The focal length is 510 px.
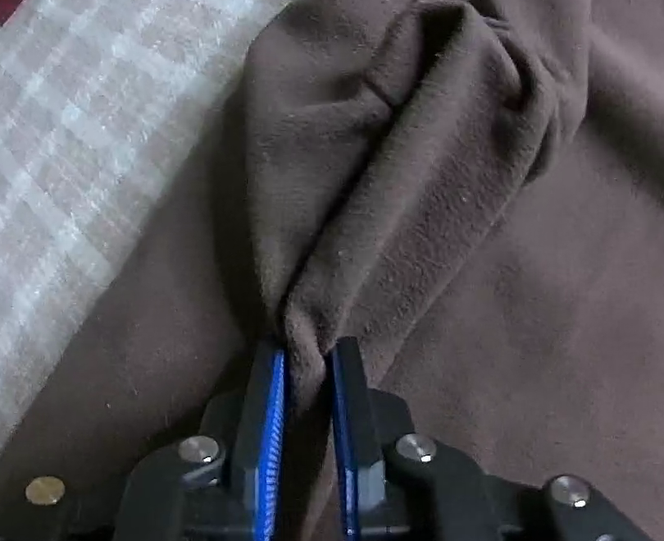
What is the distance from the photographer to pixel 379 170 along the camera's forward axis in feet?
0.397

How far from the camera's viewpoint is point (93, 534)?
0.063 meters

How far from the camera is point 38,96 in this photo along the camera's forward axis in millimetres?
194

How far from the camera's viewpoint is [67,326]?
154 mm

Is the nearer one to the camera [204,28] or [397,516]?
[397,516]

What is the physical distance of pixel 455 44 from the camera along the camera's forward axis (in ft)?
0.384

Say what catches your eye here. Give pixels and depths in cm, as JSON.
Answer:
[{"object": "checked bed cover", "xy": [77, 116], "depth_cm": 17.9}]

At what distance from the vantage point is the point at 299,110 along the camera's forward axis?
0.423 ft

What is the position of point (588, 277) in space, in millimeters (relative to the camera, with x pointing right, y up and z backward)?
(67, -3, -118)

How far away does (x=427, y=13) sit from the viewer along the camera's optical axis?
0.405 ft

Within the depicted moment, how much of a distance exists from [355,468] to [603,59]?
128 mm

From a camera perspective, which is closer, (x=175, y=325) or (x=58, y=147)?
(x=175, y=325)

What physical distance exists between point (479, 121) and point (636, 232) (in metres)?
0.053

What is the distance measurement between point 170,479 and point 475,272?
89 millimetres

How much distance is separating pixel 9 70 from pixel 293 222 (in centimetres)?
20.4

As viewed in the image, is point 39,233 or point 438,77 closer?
point 438,77

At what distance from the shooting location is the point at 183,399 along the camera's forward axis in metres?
0.133

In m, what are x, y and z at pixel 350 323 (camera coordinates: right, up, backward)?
(0.005, -0.013, -0.125)
